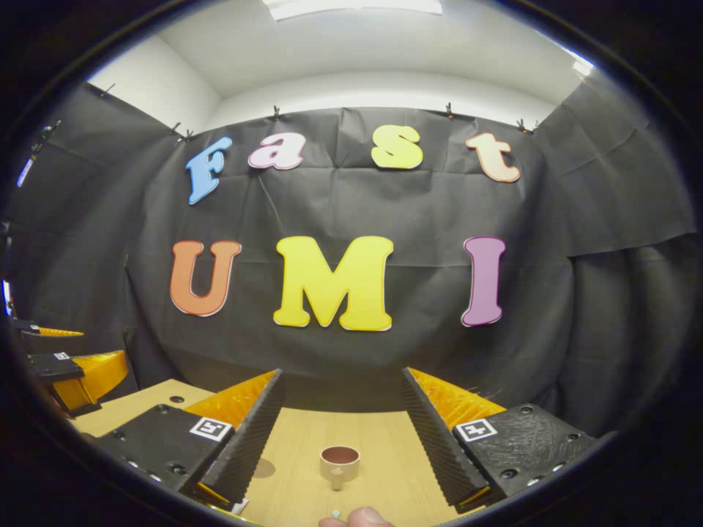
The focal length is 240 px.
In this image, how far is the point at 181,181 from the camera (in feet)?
2.458

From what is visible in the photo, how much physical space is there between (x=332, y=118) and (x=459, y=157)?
578 millimetres

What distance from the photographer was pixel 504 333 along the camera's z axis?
0.627 m

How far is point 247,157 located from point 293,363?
0.921 meters

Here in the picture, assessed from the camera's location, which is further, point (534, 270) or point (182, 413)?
point (534, 270)

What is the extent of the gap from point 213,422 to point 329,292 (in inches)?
24.60

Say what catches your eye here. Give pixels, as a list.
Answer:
- beige cup [338,462]

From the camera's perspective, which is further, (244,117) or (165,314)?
(244,117)

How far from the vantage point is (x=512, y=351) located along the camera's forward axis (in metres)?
0.614

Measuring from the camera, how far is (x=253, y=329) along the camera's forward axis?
667mm

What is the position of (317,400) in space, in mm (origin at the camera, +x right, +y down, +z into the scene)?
(-109, 503, 634)

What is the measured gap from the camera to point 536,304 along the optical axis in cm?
62.3

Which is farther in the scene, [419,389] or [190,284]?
[190,284]

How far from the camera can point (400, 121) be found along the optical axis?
0.849 meters

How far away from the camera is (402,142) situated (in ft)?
2.688

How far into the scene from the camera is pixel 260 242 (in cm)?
73.6

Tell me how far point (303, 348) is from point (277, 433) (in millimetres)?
319

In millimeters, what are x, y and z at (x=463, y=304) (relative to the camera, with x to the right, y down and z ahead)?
(341, 137, 641)
